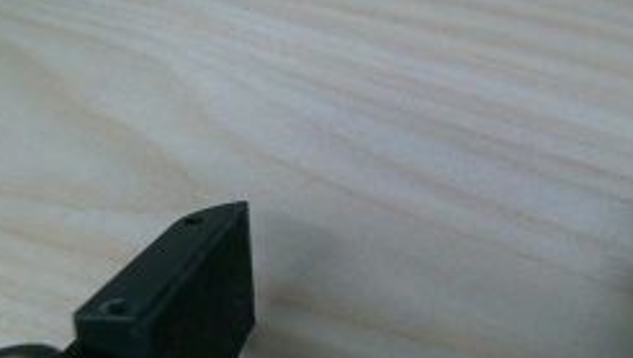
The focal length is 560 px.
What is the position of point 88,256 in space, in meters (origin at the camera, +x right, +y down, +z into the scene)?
(-0.045, 0.015, 0.119)

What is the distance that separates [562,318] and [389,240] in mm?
36

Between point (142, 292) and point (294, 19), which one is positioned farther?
point (294, 19)

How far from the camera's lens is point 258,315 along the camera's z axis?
0.108 metres

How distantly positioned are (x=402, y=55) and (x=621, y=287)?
6.8cm

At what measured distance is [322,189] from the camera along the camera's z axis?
116 mm

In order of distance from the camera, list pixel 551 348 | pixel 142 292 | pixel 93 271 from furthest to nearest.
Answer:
pixel 93 271
pixel 551 348
pixel 142 292

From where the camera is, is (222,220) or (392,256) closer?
(222,220)

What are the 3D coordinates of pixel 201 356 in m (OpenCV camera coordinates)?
(-0.015, 0.023, 0.075)

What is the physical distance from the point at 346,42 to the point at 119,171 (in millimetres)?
57

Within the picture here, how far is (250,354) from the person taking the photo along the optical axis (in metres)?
0.105

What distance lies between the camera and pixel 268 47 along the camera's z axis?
5.26 inches

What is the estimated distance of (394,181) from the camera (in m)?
0.114

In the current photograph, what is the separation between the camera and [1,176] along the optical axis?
0.427 feet

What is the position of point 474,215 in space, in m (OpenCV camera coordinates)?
(0.032, 0.007, 0.108)

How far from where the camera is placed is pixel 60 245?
12.1 centimetres

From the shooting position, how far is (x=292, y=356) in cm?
10.3

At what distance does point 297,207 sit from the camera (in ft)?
0.379

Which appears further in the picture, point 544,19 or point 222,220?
point 544,19

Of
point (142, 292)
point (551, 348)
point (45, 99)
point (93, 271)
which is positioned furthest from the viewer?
point (45, 99)

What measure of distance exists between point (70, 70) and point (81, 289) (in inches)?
2.09

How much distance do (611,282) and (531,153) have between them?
30 mm
